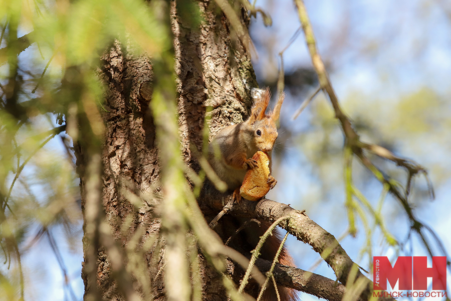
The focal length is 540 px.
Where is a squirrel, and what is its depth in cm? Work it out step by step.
Location: (245, 144)
Opposite edges: (223, 180), (282, 93)
Size in pixels = sqrt((282 - 223)^2 + (180 - 93)^2) = 105 px
Physical size: about 20.3 cm
Distance = focal length * physical size / size in pixels = 540 * 20.3 / 105 = 104.4 cm
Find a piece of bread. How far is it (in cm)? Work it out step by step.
Location: (256, 179)
Opposite edges: (250, 200), (264, 153)
Size in pixels = sqrt((264 - 250)^2 + (200 - 153)^2) = 49 px
Physical size: about 7.8 cm
Distance = focal length * physical size / size in pixels = 540 * 7.8 / 49 = 86.0 cm
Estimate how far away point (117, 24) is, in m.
0.51
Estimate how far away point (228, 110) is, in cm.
97.6
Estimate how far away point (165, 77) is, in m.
0.54
